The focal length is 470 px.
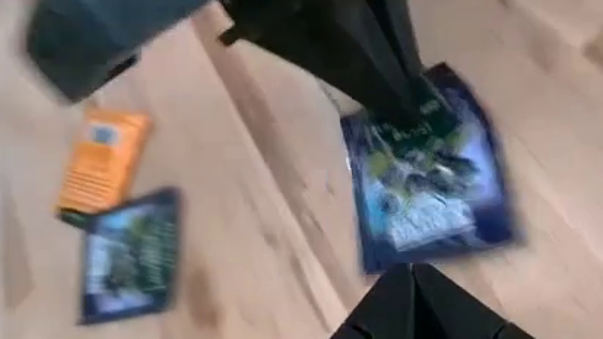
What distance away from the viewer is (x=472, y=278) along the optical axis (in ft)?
0.533

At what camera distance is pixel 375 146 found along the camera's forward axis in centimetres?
20.2

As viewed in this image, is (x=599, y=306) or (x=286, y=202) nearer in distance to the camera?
(x=599, y=306)

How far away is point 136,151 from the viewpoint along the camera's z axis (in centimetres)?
29.9

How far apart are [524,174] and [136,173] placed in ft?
0.725

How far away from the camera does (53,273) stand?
12.33 inches

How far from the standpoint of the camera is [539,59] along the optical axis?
172mm

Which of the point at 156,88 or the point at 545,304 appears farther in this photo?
the point at 156,88

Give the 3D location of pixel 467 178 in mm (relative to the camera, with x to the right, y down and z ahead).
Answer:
(64, 3, 174)

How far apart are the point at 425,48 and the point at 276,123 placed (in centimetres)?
8.1

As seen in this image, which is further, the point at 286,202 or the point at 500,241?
the point at 286,202

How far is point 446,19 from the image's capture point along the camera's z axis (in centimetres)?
20.1

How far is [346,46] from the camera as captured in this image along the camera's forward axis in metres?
0.167

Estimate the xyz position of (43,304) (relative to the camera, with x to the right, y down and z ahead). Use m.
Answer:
(-0.158, 0.084, 0.310)

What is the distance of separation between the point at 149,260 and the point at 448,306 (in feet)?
0.696

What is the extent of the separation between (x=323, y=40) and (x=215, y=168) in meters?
0.110

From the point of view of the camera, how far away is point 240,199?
0.788 feet

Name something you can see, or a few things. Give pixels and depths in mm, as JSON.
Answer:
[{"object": "orange sachet", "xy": [104, 162], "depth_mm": 308}, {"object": "dark blue tea sachet", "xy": [429, 180], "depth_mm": 183}]
